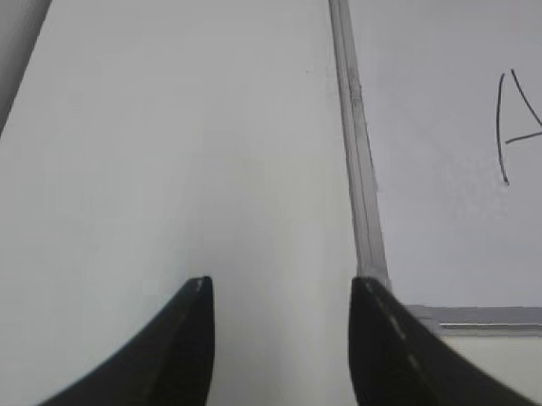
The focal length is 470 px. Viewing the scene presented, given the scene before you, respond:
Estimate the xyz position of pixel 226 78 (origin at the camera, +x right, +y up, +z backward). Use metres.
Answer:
(-0.045, 0.126, -0.467)

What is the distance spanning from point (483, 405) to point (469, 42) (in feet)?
1.571

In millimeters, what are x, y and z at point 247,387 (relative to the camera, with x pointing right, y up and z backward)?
(-15, -121, -313)

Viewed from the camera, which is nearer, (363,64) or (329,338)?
(329,338)

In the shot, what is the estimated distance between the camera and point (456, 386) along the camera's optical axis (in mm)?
72

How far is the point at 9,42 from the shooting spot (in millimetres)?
498

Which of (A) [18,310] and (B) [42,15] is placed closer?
(A) [18,310]

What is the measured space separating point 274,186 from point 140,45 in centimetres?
23.8

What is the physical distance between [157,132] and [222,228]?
12.4cm

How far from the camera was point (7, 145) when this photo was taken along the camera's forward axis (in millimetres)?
435

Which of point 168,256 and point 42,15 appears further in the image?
point 42,15

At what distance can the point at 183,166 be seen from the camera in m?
0.412

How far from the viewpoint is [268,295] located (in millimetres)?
346

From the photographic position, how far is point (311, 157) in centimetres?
41.0

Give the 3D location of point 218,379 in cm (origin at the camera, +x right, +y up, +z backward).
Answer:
(-3.5, -11.8, -31.6)

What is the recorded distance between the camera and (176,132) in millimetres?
433

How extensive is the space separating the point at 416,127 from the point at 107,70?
0.314 metres

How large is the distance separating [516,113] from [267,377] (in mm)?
314

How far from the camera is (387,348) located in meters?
0.086

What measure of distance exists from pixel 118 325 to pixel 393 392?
0.292 m

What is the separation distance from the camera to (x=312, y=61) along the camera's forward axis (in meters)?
0.473
